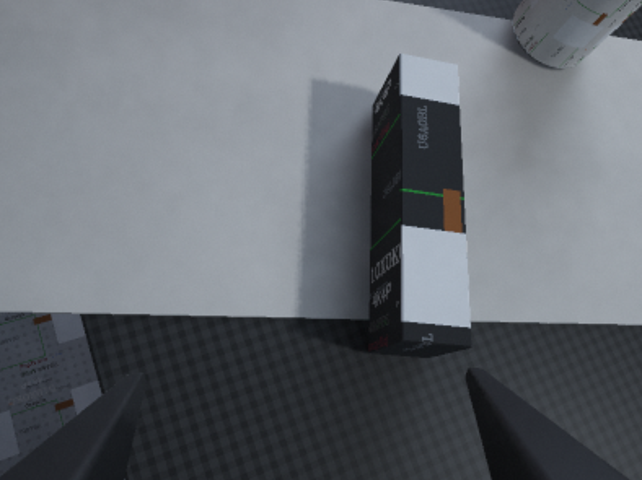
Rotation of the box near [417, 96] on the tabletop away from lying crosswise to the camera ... 87 deg
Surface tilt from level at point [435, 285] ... 0 deg
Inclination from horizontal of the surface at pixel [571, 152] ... 0 deg
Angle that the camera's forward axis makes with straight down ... 25 deg
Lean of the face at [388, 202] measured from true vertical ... 0 deg
